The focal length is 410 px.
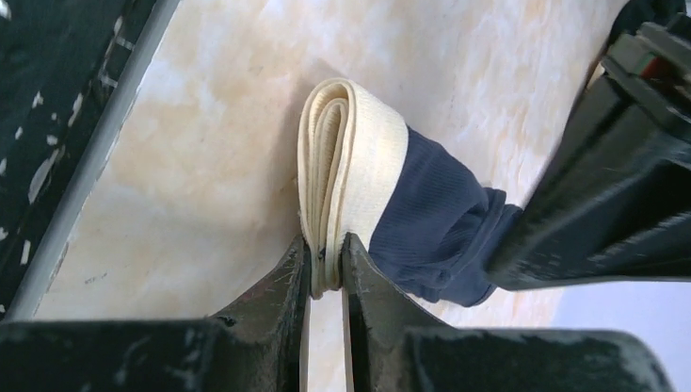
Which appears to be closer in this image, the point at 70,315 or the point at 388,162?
the point at 70,315

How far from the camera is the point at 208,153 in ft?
0.43

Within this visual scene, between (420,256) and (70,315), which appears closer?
(70,315)

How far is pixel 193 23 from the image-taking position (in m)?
0.12

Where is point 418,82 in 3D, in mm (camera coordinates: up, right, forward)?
(58, 37, 207)

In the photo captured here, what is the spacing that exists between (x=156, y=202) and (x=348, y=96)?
72mm

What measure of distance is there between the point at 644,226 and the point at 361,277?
0.291 feet

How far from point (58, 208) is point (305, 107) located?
0.267ft

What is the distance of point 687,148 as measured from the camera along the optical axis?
95mm

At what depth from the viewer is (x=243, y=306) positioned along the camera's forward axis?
8.4 cm

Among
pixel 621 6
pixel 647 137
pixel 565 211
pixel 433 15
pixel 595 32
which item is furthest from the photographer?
pixel 621 6

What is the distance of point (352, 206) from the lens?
0.14 m

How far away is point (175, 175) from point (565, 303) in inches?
28.00

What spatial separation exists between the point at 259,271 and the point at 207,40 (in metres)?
0.09

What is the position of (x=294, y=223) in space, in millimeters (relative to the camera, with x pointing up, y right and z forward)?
(-11, -21, 169)

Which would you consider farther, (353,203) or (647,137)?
(353,203)

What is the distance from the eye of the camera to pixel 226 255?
0.483 feet

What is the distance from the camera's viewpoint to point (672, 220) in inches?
4.57

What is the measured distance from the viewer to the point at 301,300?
9.4 cm

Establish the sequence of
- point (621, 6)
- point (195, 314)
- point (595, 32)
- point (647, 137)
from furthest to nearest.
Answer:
point (621, 6) > point (595, 32) > point (195, 314) > point (647, 137)

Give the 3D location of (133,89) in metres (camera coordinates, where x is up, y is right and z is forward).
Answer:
(0.029, -0.059, 0.110)

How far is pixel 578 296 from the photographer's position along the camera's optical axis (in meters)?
0.67

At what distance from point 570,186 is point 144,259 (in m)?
0.13
